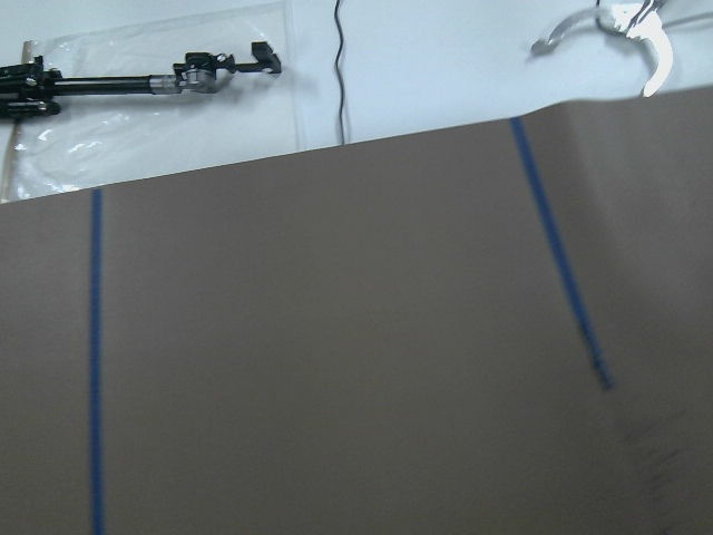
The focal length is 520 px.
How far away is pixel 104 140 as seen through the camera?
0.645 m

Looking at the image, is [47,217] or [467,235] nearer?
[467,235]

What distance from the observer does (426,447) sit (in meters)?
0.392

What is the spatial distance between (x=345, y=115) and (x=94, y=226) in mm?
305

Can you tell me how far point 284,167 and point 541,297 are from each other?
25.6 centimetres

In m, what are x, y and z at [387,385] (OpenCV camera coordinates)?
(0.024, 0.091, 0.411)

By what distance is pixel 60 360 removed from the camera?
445 mm

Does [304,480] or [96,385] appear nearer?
[304,480]

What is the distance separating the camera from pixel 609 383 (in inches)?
15.49

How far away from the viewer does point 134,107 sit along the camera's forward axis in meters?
0.657

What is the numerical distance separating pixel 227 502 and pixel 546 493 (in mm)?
236

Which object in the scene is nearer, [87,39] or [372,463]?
[372,463]

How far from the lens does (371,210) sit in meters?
0.463

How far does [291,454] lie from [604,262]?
29.5 cm

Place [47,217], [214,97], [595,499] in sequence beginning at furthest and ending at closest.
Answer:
[214,97] → [47,217] → [595,499]

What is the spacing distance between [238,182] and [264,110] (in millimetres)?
185

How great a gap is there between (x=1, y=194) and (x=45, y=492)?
398 mm

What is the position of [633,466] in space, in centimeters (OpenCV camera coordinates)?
(19.9, 14.1, 37.3)

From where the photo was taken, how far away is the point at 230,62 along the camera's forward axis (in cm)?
62.3

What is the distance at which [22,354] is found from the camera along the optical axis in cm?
45.0

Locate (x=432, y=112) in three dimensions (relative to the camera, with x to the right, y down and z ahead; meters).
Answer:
(0.089, -0.187, 0.610)

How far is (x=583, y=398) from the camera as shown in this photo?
1.286 ft

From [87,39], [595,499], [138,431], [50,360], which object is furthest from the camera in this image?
[87,39]
